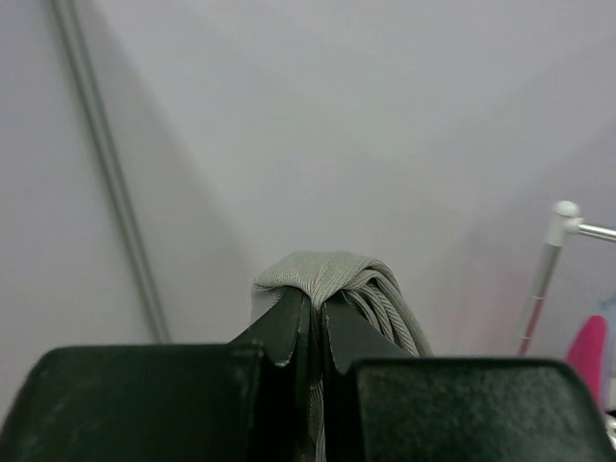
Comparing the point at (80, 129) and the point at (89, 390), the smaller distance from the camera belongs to the point at (89, 390).
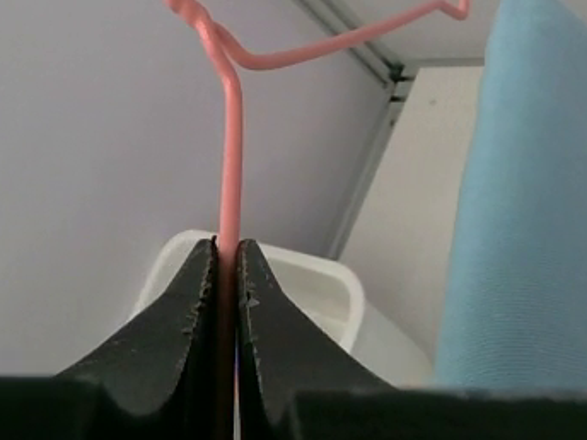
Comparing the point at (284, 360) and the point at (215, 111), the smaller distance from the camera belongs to the point at (284, 360).
